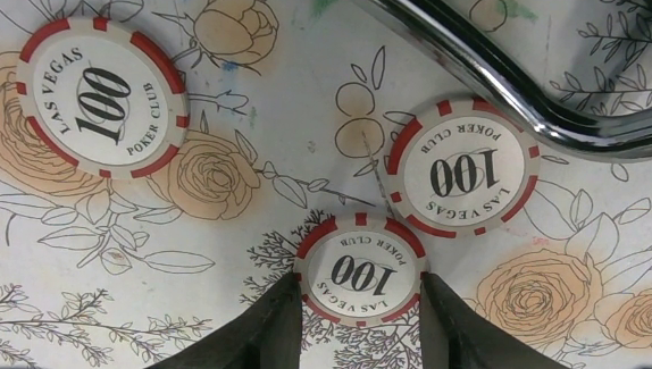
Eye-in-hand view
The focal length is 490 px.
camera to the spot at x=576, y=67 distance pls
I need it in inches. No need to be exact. 5 inches
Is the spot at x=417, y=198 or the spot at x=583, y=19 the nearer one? The spot at x=583, y=19
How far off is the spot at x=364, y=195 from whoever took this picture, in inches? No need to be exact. 5 inches
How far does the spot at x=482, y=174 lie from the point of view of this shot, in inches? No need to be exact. 5 inches
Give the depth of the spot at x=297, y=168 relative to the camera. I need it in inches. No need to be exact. 5 inches
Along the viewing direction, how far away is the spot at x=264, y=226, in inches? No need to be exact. 6 inches
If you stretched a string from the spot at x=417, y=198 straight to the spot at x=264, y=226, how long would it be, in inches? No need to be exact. 2 inches
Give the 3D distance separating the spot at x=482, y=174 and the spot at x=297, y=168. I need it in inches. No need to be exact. 2 inches
